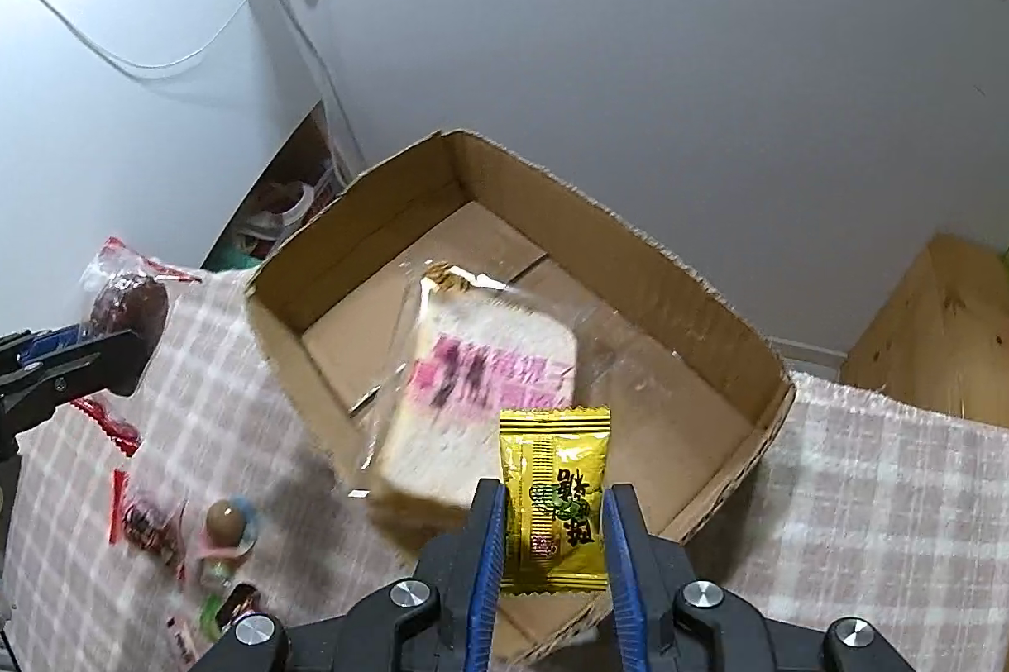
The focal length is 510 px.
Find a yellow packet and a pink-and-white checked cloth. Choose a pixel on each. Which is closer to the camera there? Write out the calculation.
Yellow packet: at (552, 451), depth ≈ 12.1 cm
Pink-and-white checked cloth: at (883, 511), depth ≈ 21.8 cm
Depths: 12.1 < 21.8
Closer to the camera: yellow packet
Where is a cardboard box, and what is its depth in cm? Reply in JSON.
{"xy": [700, 414], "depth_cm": 24.9}
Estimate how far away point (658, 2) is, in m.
0.439
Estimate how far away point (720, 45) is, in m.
0.463
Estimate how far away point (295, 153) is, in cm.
75.2
